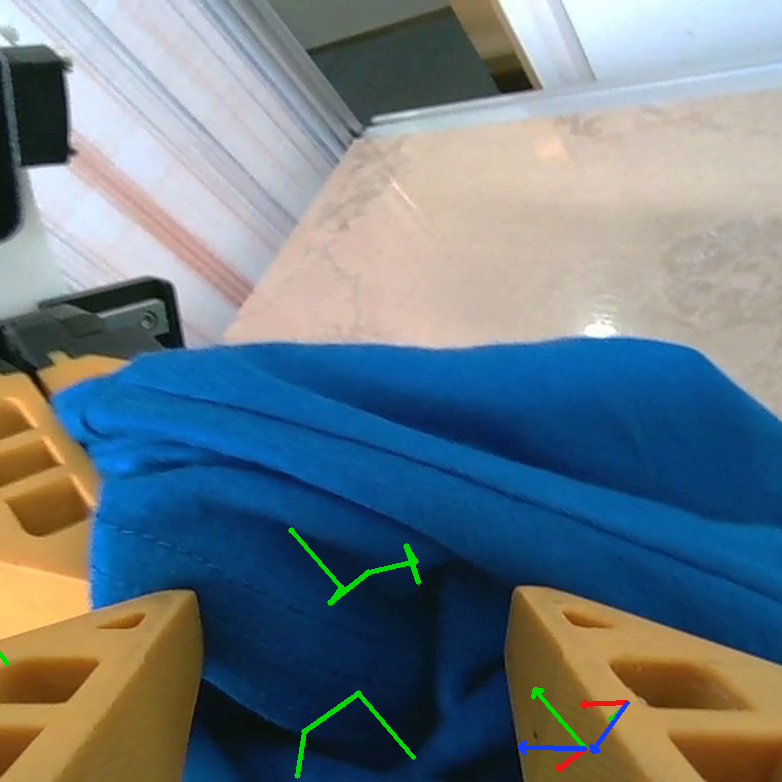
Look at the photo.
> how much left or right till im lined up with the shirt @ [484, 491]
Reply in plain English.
The horizontal offset in the image from the tool tip to the shirt @ [484, 491] is 0.019 meters to the right.
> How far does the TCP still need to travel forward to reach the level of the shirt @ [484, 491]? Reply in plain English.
Only counting the approach direction, the shirt @ [484, 491] is forward of the fingertip plane by 0.007 meters.
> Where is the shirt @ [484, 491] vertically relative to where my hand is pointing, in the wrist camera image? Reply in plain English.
In the wrist view, the vertical jog that puts the tool tip in line with the shirt @ [484, 491] is 0.018 meters up.
